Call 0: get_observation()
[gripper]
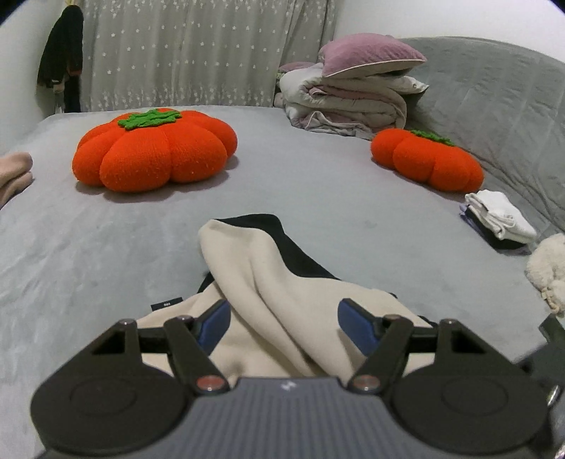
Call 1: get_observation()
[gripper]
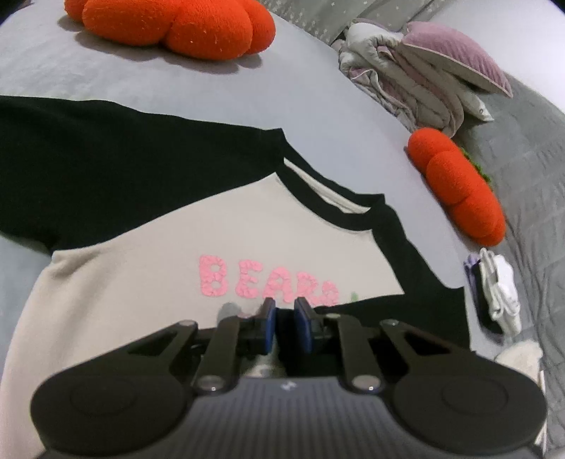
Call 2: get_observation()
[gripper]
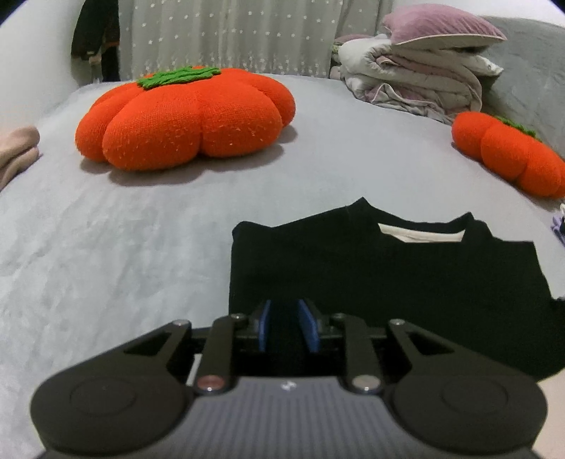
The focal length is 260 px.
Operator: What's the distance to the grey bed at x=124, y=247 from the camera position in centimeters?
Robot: 20.8 cm
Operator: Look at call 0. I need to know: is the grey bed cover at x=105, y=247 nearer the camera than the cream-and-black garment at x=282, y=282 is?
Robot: no
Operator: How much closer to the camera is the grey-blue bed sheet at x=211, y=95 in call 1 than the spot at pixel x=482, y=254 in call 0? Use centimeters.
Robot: 18.5 cm
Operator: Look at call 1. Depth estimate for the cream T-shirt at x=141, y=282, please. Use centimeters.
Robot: 12.7 cm
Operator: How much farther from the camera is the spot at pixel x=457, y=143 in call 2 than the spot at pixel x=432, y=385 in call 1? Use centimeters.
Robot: 47.8 cm
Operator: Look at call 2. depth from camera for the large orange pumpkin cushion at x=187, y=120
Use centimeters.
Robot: 27.5 cm
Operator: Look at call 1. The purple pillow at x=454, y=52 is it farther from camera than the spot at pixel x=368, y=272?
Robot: yes
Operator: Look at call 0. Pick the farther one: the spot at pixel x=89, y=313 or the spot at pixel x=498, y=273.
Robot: the spot at pixel x=498, y=273
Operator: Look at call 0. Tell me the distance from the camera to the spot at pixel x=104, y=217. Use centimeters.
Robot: 34.9 cm
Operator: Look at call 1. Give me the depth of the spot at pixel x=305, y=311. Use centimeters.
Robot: 11.8 cm
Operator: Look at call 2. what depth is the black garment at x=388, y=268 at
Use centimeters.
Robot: 20.7 cm
